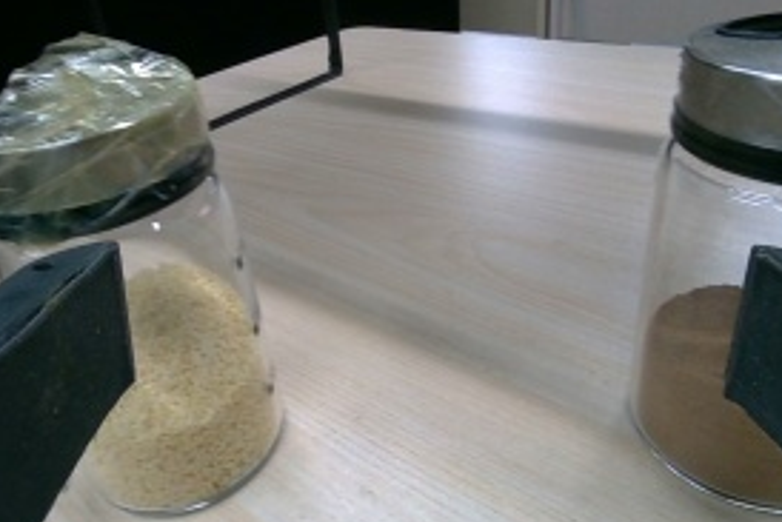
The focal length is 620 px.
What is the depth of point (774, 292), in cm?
8.4
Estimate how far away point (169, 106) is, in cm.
13.3
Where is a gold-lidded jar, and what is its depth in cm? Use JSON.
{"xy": [84, 164], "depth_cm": 12.2}
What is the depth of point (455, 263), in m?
0.261
